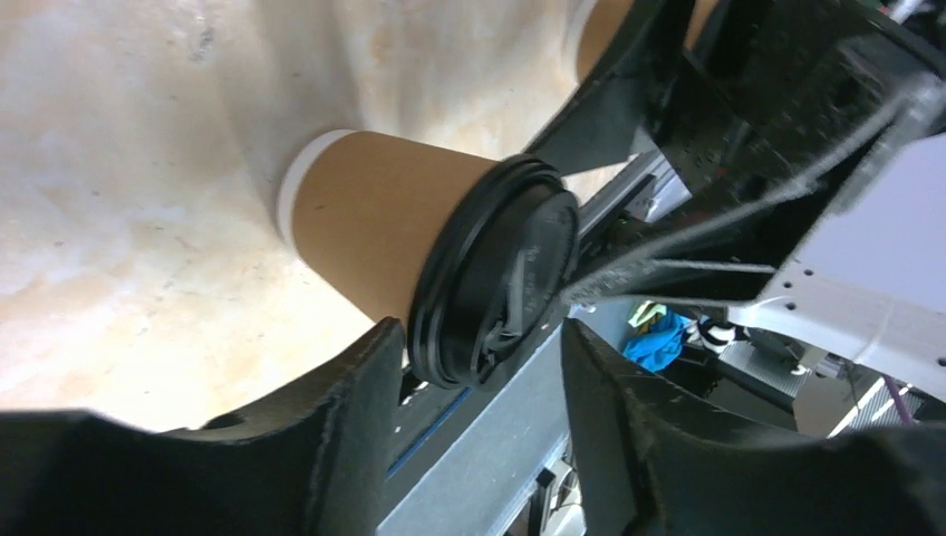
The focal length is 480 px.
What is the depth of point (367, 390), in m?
0.098
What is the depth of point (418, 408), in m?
0.376
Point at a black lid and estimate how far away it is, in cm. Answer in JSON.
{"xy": [501, 261], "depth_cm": 14.8}
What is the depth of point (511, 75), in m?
0.282
